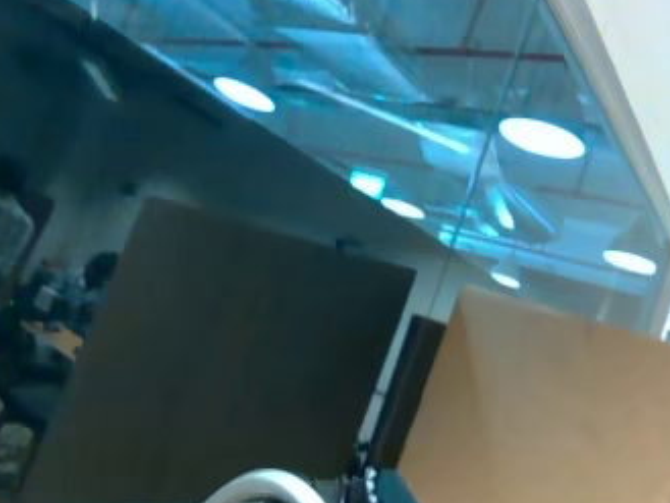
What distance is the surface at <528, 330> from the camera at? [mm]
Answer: 976 millimetres
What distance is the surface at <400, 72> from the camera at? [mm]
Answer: 950 millimetres
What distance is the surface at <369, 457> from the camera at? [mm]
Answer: 1055 millimetres
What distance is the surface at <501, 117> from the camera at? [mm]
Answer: 1220 millimetres
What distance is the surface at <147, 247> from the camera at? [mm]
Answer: 652 millimetres
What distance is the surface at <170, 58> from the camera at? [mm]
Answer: 642 millimetres
